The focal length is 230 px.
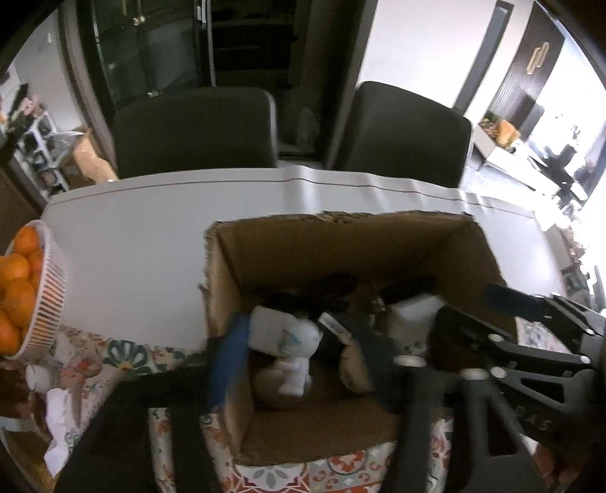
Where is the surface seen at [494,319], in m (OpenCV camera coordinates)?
(0.181, 0.057, 0.155)

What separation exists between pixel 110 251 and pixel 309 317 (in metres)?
0.325

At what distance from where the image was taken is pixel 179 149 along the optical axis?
371mm

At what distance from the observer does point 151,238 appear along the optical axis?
0.300m

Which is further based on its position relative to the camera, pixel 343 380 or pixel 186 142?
pixel 186 142

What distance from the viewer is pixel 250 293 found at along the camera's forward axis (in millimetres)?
256

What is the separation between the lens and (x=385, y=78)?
2.749 ft

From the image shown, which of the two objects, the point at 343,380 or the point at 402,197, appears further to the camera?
the point at 402,197

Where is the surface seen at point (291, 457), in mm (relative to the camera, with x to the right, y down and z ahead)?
(-4, 103, 87)

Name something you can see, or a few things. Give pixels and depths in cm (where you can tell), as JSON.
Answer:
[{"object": "box", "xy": [341, 235], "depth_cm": 17.2}, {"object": "white basket", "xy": [47, 303]}]

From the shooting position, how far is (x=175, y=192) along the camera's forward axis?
1.126ft

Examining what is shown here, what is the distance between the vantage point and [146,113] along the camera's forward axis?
1.032 ft

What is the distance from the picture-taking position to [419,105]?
439 millimetres

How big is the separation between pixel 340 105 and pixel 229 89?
89.6 cm

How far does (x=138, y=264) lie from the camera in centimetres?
27.9

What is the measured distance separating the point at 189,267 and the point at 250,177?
7.08 inches

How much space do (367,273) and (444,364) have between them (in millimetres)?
153

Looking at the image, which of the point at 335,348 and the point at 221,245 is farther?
the point at 335,348
